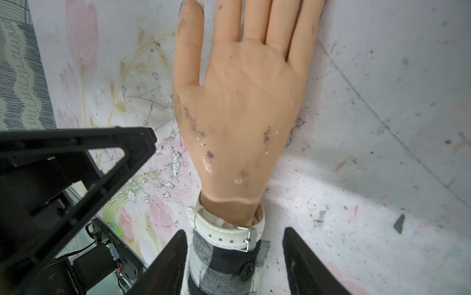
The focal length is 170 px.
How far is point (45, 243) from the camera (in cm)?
7.0
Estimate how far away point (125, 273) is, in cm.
34.8
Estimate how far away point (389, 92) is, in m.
0.09
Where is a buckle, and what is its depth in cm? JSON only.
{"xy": [251, 240], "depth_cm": 11.4}
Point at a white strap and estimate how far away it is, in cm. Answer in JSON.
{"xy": [229, 237], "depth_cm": 11.0}
